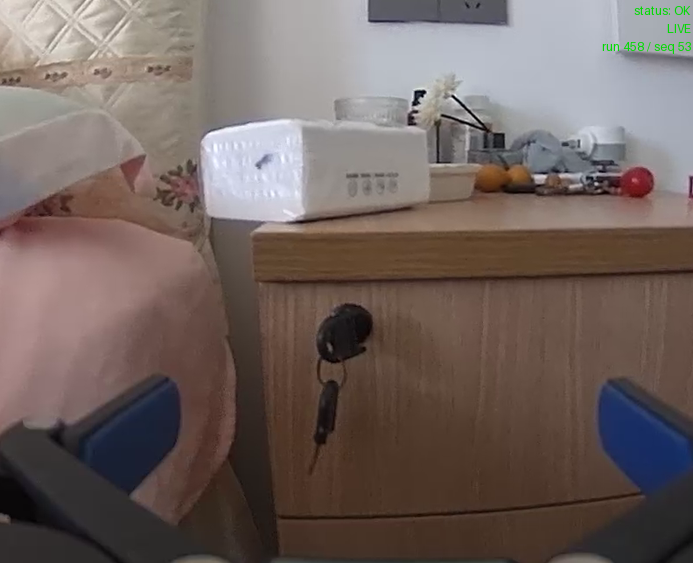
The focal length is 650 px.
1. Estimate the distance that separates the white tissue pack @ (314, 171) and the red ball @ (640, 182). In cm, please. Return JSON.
{"answer_cm": 33.7}
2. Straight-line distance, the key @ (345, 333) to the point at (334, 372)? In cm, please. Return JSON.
{"answer_cm": 3.3}
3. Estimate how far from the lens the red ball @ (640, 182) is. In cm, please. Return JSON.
{"answer_cm": 53.8}
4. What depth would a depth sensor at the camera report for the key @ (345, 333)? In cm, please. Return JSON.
{"answer_cm": 31.2}
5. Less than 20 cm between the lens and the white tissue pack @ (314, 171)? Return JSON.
{"answer": false}
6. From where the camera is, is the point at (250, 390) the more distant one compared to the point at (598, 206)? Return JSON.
{"answer": true}
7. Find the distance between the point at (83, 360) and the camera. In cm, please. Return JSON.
{"answer_cm": 31.5}
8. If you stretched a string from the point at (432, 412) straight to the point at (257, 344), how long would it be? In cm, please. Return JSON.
{"answer_cm": 43.8}
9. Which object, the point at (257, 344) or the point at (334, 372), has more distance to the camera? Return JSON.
{"answer": "point at (257, 344)"}
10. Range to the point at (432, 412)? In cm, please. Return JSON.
{"answer_cm": 33.9}
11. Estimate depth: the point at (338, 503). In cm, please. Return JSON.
{"answer_cm": 34.9}
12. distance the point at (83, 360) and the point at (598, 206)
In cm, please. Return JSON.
{"answer_cm": 36.3}
